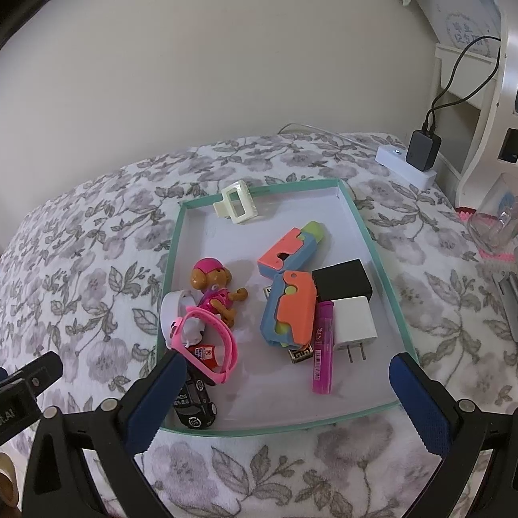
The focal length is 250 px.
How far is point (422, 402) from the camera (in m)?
0.073
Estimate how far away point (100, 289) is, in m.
0.283
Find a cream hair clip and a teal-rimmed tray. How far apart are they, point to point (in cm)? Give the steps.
Cream hair clip: at (238, 207), depth: about 31.5 cm
Teal-rimmed tray: at (348, 239), depth: about 29.7 cm
Difference in the image plane: about 14.9 cm
Depth difference = 31.5 - 29.7 = 1.8 cm
Total distance = sqrt(difference in the image plane^2 + depth difference^2) = sqrt(14.9^2 + 1.8^2) = 15.0 cm
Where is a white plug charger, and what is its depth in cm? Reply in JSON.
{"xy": [355, 327], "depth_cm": 20.7}
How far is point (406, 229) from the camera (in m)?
0.306
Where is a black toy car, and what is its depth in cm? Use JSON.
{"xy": [196, 407], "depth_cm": 17.4}
